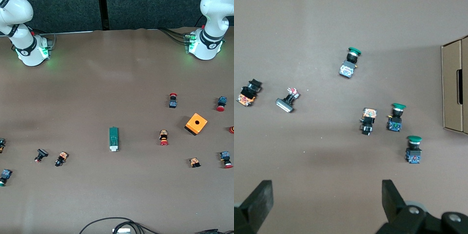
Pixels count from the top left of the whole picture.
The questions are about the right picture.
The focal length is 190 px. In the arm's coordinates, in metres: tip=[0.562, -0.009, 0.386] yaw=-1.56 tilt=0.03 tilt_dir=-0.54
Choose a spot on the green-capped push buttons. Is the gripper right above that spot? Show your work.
Green-capped push buttons: at (396, 117)
Where the gripper would land: (331, 126)
Gap right in the picture ≈ 0.187 m
Gap up in the picture ≈ 0.025 m
Picture right, in the arm's axes = (cos(yaw), sin(yaw)) = (cos(-1.56), sin(-1.56)) = (0.011, -1.000)
Picture up, in the arm's axes = (-sin(yaw), cos(yaw)) = (1.000, 0.011)
Move = gap right × picture right + gap up × picture up = 0.187 × (0.011, -1.000) + 0.025 × (1.000, 0.011) = (0.027, -0.187) m
Target = tip + move = (0.562, -0.009) + (0.027, -0.187) = (0.589, -0.196) m
Length of the move = √(0.027² + (-0.187)²) = 0.189 m
Lined up (within 0.02 m)? 0.189 ≥ 0.02, so no
